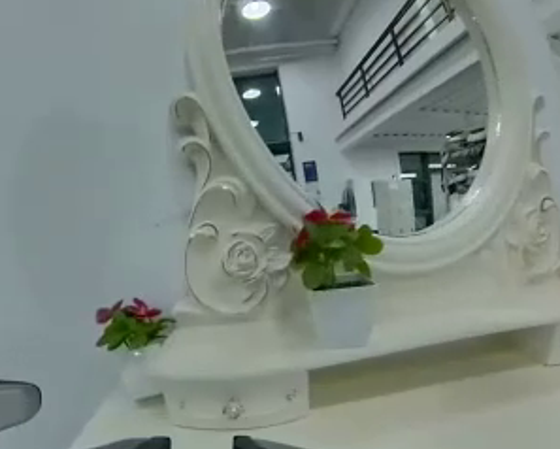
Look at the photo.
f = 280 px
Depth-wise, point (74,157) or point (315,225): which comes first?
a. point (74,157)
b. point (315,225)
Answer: b.
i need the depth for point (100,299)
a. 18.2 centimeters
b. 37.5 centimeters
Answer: b.
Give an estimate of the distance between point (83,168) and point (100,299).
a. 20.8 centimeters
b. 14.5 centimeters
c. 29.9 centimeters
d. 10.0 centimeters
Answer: a.
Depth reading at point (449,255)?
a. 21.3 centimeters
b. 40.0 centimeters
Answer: b.
